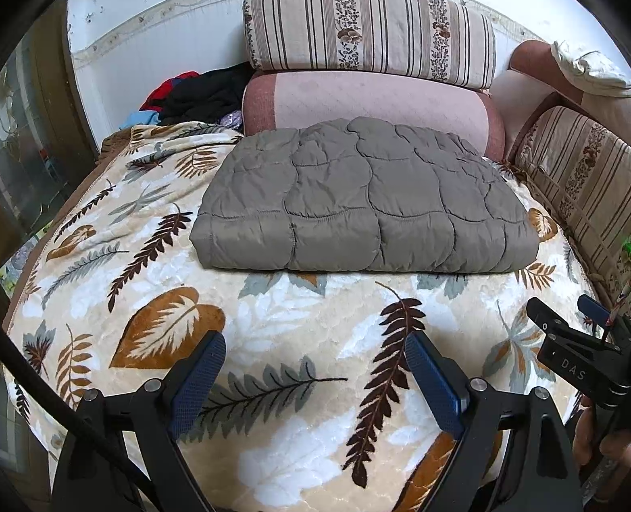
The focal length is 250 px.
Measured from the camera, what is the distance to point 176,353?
24.0 cm

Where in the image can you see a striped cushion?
(370, 36)

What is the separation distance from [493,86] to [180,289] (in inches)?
45.22

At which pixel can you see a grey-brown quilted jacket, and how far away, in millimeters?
(362, 201), 276 millimeters

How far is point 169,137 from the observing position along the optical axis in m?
0.58

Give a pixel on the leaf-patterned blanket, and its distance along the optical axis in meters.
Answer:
(278, 342), 0.261 meters

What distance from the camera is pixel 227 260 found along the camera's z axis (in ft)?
0.96

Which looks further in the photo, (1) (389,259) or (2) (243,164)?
(2) (243,164)

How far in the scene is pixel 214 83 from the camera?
611mm

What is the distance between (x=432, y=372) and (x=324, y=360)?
0.18m

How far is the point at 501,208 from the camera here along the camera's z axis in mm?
295

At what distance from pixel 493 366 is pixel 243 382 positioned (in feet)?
0.98

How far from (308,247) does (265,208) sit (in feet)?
0.22

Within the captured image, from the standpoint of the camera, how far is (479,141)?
566 millimetres

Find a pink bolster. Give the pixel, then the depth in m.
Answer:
[366, 104], 0.551 m

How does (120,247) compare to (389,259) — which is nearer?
(389,259)

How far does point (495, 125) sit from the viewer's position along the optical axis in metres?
0.54

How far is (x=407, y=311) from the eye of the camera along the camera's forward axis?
0.949ft

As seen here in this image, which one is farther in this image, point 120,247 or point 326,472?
point 120,247

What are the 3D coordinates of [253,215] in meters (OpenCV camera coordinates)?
(-0.072, -0.047, 0.276)

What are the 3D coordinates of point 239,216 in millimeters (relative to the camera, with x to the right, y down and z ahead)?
(-89, -46, 278)
